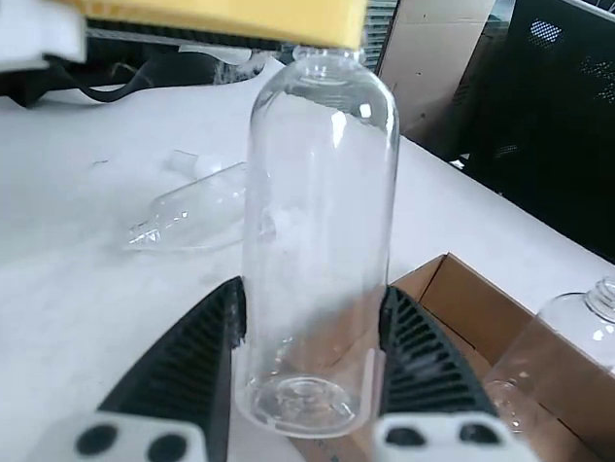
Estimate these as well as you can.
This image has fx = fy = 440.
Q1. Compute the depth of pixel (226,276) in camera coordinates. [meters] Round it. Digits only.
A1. 0.32

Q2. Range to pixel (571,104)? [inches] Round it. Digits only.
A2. 22

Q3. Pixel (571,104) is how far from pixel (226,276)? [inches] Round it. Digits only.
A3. 20

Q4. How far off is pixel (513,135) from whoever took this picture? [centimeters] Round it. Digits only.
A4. 65

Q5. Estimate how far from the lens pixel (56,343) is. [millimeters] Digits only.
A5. 249

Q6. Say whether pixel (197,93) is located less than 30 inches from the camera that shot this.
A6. Yes.

